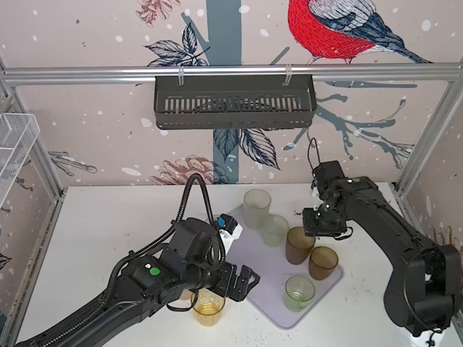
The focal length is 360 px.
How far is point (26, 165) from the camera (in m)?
1.11
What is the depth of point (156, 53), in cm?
93.5
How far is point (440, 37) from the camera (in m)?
0.90
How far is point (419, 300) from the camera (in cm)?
55.3
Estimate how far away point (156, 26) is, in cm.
88.3
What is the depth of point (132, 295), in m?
0.52
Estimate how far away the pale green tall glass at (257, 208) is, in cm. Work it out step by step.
Physical size ~ 12.8 cm
Edges: (257, 187), (257, 229)
Apparent size = 229 - 187 = 42 px
Depth = focal length * physical size / apparent size = 360 * 12.8 / 42 = 109.7 cm
